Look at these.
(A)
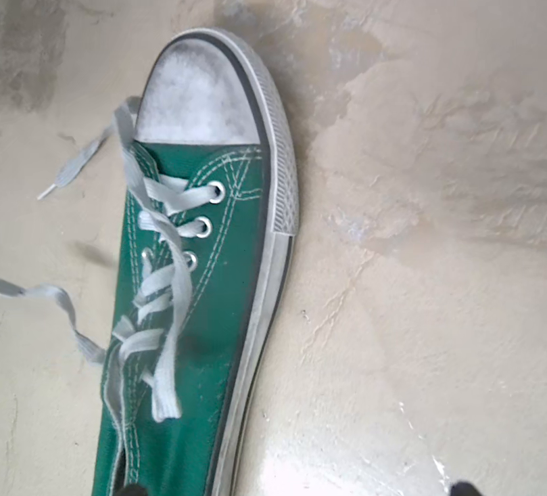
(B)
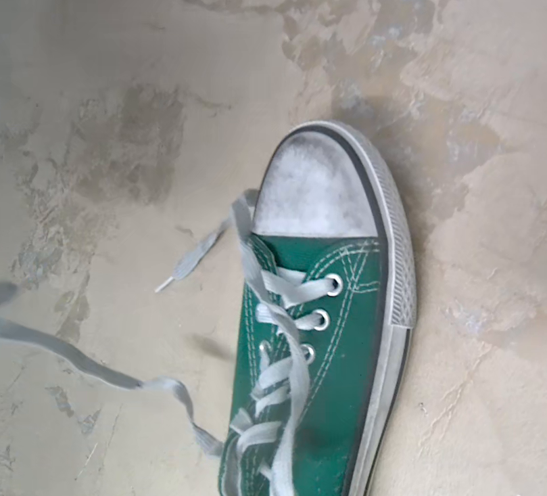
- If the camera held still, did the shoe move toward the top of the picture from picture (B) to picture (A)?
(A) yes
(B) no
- (A)
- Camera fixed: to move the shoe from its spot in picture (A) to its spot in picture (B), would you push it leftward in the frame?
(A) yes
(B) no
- (B)
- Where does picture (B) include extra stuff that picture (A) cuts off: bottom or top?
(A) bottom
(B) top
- (B)
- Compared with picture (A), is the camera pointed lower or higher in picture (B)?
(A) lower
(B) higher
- (B)
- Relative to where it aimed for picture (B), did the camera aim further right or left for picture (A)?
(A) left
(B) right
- (B)
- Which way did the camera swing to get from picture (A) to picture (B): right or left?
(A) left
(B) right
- (A)
